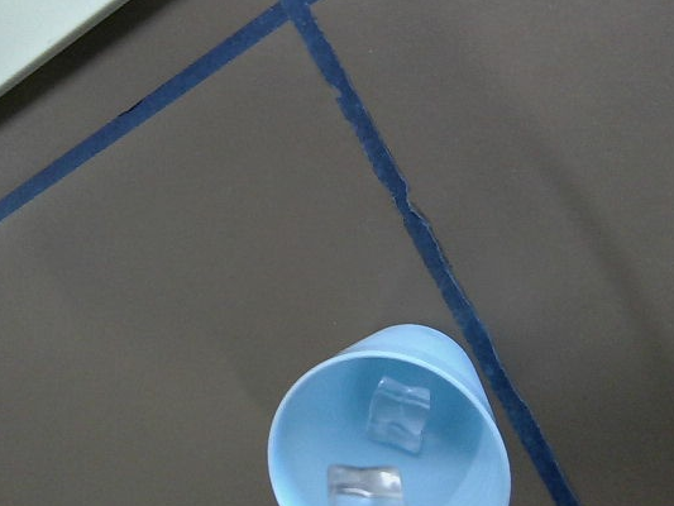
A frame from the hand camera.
Operator: Checking: how far is the surface at (665, 137) from my camera right now?
Robot: 23.0 cm
Operator: How far away from the viewer does the surface at (396, 27) sit?
Robot: 25.0 cm
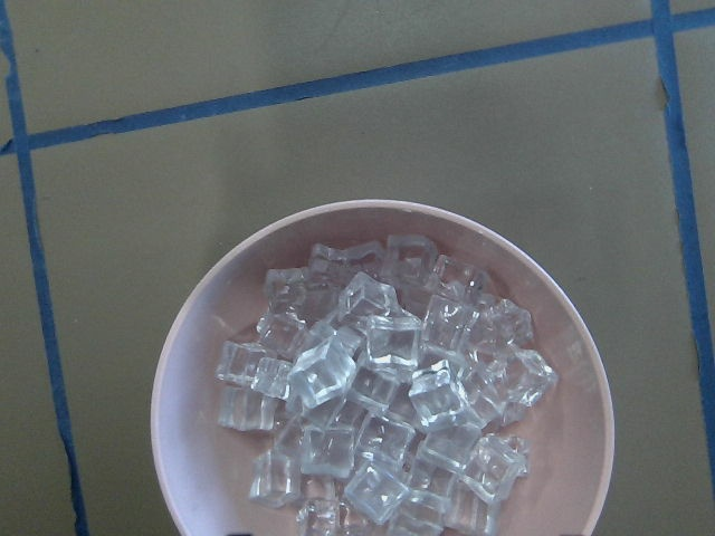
Operator: Checking: how far is the surface at (288, 369) from my camera right now?
Robot: 26.8 cm
Operator: How far away from the viewer does the surface at (657, 70) sit?
Robot: 29.7 cm
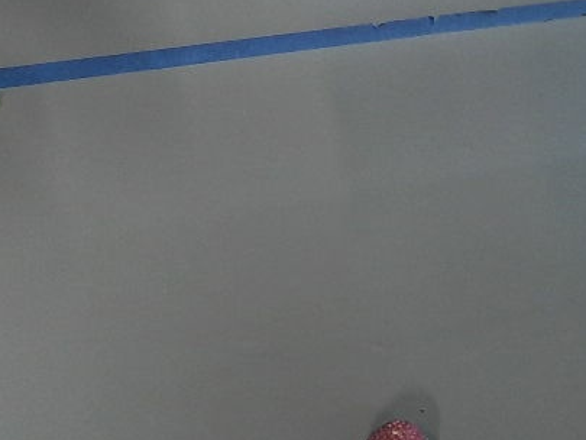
Operator: Checking: how far is the surface at (287, 275) from my camera right now?
Robot: 33.5 cm
Operator: How far away from the viewer does the surface at (288, 339) sit?
Robot: 33.2 cm
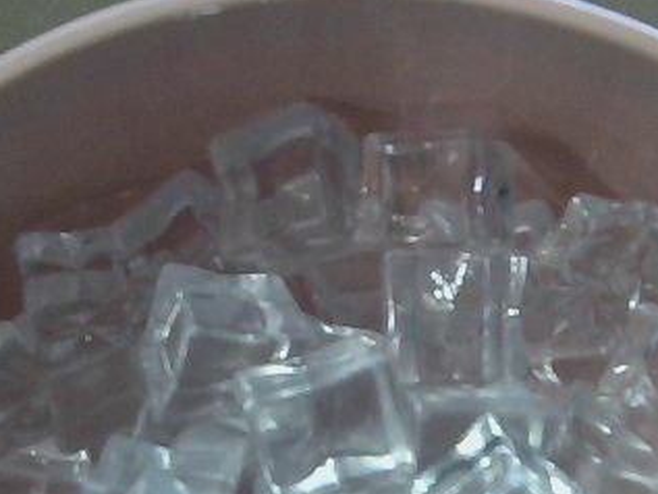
Operator: Checking: how far is the surface at (111, 426) from my camera right now?
Robot: 18.1 cm
Operator: How far away from the viewer does the surface at (399, 36) sit?
Robot: 13.8 cm
